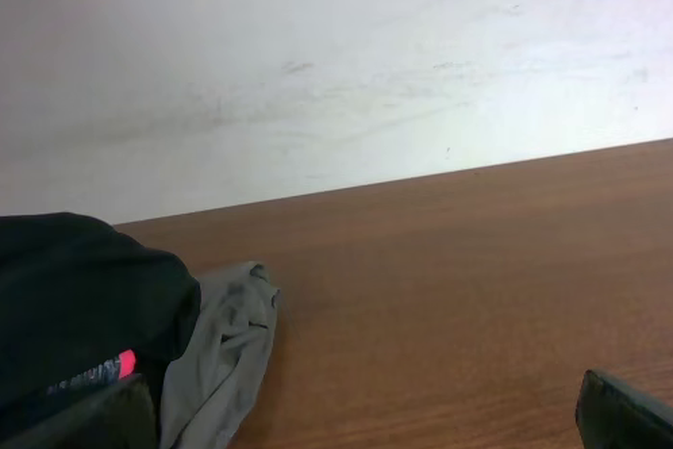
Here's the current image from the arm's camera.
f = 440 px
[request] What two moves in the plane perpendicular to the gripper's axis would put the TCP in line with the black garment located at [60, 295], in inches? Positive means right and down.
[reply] (-6.5, 2.2)
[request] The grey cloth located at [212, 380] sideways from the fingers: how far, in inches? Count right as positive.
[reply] -4.0
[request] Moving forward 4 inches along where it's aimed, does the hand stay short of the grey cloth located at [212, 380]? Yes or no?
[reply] yes
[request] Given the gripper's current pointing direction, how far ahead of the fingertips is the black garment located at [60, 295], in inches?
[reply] 4.8
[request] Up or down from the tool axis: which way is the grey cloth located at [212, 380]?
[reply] down
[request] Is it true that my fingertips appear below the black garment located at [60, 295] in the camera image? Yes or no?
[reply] yes
